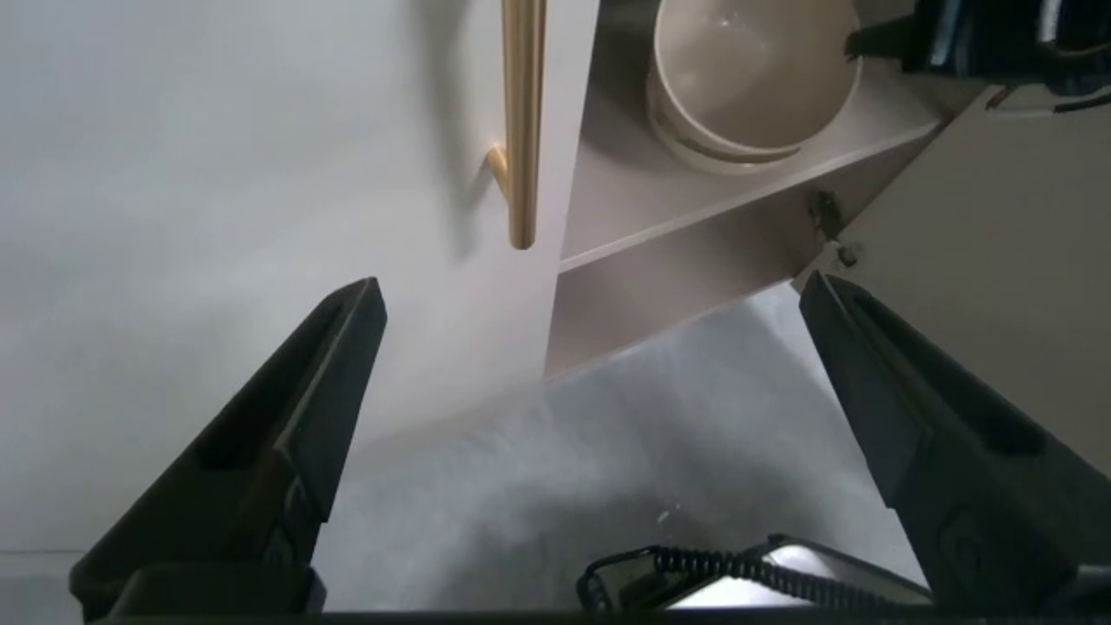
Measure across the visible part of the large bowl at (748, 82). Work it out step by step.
Actual span ≈ 14.6 cm
Edge pixels: (650, 82), (856, 82)
Apparent span = 856 - 650 = 206 px
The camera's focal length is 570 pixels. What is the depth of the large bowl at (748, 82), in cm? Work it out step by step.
Depth = focal length * actual span / apparent span = 570 * 14.6 / 206 = 40.4 cm
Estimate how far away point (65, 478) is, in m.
0.314
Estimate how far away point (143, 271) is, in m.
0.194
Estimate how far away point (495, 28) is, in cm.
17.2
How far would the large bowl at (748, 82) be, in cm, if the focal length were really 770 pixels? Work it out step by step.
Depth = focal length * actual span / apparent span = 770 * 14.6 / 206 = 54.6 cm
